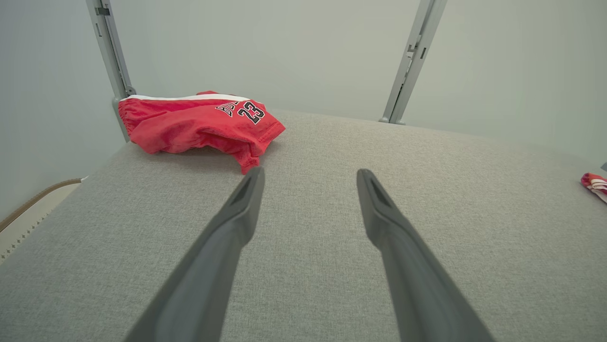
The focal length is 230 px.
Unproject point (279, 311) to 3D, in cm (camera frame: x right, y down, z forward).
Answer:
(-2.1, 13.4, 20.6)

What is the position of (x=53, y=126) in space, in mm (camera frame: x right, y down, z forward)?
(-614, -91, 539)

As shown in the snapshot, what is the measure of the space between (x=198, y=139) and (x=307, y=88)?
0.633 metres

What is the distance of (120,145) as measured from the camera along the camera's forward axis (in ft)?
2.537

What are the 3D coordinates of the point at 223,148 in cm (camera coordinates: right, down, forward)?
(-10.7, -2.0, 31.0)

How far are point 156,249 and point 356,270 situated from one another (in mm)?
206

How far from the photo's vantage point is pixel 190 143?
11.19 inches

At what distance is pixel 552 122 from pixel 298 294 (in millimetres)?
1202

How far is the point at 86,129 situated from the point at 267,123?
64.0cm

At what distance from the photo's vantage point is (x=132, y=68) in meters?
0.825

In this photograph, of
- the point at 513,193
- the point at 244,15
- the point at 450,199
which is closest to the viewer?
the point at 450,199

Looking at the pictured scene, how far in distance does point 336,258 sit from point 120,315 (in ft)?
0.663

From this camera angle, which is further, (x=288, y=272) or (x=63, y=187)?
(x=63, y=187)

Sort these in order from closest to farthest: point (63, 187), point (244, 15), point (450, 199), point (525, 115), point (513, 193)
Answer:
point (450, 199) → point (513, 193) → point (63, 187) → point (244, 15) → point (525, 115)

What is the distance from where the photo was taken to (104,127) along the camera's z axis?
0.704 metres

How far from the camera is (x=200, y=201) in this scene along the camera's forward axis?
28.2 centimetres

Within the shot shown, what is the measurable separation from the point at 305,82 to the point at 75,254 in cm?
76.3

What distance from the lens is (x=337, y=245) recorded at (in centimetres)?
25.5

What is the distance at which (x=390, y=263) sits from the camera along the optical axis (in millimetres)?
72

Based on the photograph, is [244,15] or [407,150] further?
[244,15]

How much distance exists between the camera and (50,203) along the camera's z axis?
52.5cm

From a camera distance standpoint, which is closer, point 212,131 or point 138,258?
point 138,258

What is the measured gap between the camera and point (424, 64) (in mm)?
779
